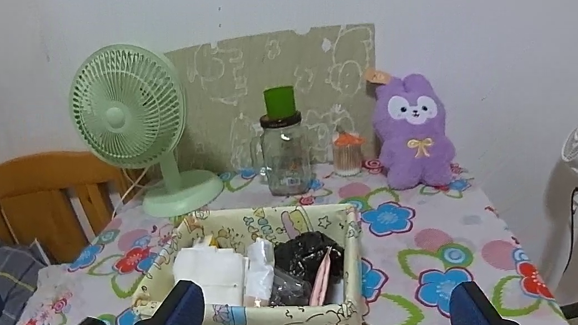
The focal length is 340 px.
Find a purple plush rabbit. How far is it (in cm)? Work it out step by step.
Position in the image: (410, 116)
Edge pixels: (380, 138), (445, 127)
Span in pixels = √((445 − 380)² + (138 − 127)²) = 66 px
True span ≈ 11.9 cm
Depth = focal length × true span ÷ span in pixels = 340 × 11.9 ÷ 66 = 61.3 cm
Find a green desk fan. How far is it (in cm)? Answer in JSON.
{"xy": [126, 93], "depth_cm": 43.6}
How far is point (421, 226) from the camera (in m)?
0.482
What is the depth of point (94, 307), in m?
0.375
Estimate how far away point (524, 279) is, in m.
0.356
